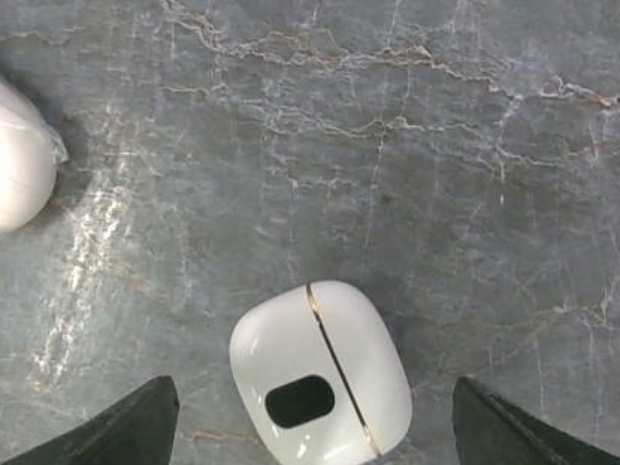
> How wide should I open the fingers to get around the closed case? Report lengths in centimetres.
4.3 centimeters
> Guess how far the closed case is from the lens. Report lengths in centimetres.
15.5 centimeters
